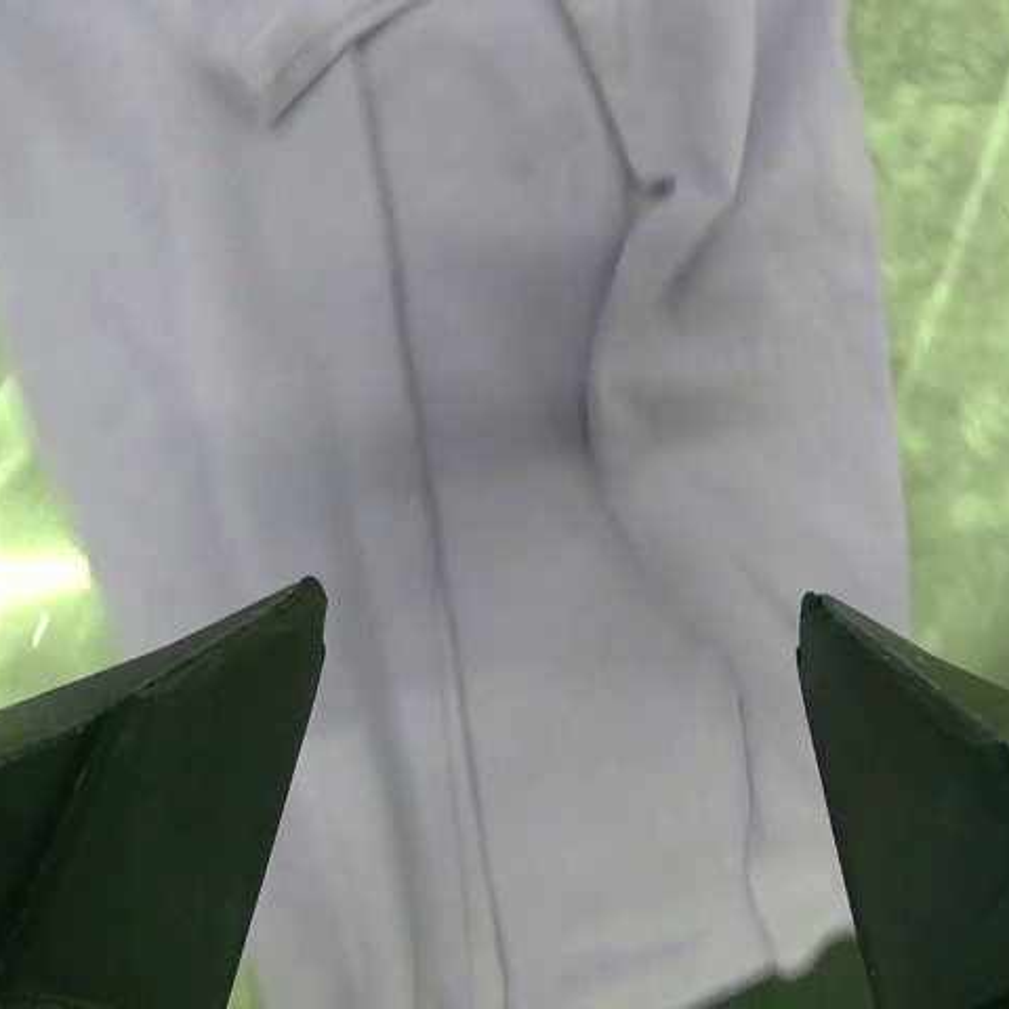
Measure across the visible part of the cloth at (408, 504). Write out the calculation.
Real span ≈ 26.2 cm
Opposite edges: (68, 504), (902, 504)
Span in pixels = 902 - 68 = 834 px
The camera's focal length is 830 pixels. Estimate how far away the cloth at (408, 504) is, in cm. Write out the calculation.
Depth = focal length × real span / span in pixels = 830 × 26.2 / 834 = 26.1 cm
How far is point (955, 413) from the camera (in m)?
0.297
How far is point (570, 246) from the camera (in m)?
0.225
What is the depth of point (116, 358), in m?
0.200
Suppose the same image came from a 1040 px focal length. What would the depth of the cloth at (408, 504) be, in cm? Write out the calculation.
Depth = focal length × real span / span in pixels = 1040 × 26.2 / 834 = 32.7 cm
